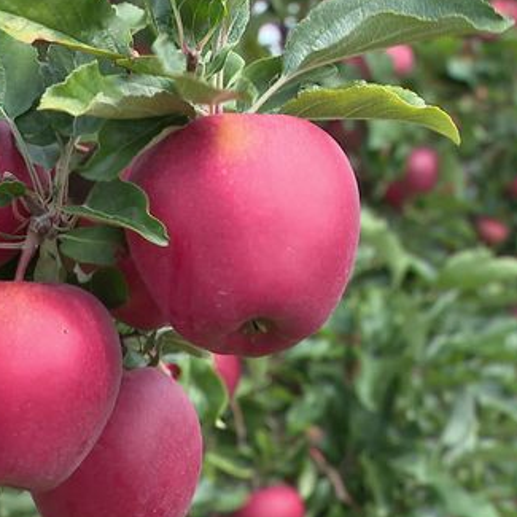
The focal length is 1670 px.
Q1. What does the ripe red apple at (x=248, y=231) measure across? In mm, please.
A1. 76

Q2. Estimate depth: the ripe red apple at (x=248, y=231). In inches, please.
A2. 20.9

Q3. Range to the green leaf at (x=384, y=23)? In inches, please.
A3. 21.5

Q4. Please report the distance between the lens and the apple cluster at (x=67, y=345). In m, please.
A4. 0.531

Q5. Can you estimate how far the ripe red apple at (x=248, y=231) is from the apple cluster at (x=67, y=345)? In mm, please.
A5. 68

